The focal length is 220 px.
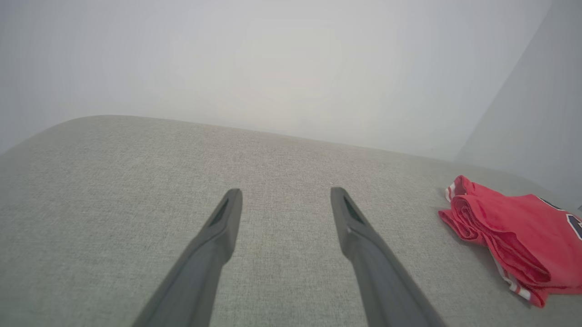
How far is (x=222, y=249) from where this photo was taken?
8.1 cm

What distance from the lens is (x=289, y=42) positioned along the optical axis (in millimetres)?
509

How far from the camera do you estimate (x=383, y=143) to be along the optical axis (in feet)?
2.213

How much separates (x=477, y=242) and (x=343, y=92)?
0.451m

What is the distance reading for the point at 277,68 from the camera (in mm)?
536

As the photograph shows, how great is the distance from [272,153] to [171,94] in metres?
0.373

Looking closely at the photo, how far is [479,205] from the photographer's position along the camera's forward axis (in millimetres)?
259

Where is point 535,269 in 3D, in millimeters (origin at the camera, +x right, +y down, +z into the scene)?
(235, 93, 198)

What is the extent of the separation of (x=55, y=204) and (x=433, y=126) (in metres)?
0.816

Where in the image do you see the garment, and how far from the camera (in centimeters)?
(514,231), 22.9 centimeters

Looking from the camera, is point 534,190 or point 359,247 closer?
point 359,247

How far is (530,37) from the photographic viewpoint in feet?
1.754

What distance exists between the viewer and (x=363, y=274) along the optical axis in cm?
7.1

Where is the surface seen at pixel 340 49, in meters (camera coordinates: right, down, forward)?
(0.118, -0.296, 0.524)

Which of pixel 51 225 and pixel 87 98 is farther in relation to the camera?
pixel 87 98

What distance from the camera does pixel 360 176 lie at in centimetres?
33.6

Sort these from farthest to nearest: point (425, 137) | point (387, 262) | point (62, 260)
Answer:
point (425, 137) > point (62, 260) > point (387, 262)

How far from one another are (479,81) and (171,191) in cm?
78.7
